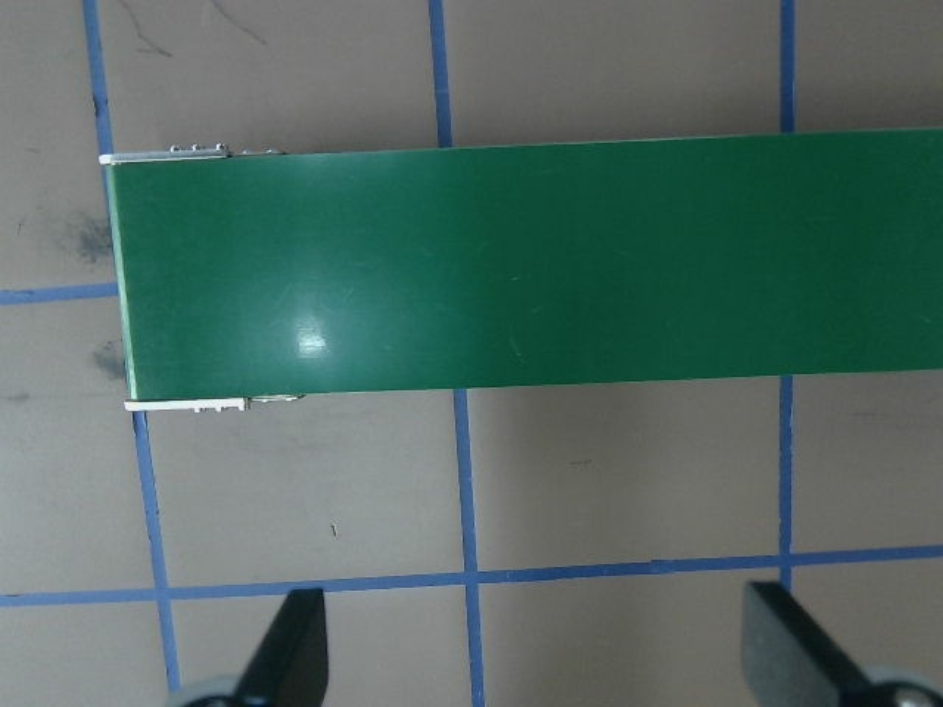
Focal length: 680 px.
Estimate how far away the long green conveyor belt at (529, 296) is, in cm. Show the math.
Physical size ~ 14.6 cm
Edge pixels: (524, 148), (533, 384)
Size in the image = sqrt((533 - 524)**2 + (384 - 148)**2) = 236 px
Distance from the camera = focal length * physical size / size in the image = 680 * 14.6 / 236 = 42.1 cm
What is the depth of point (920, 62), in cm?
47.3
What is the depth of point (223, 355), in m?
0.432
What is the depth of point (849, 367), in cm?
43.1
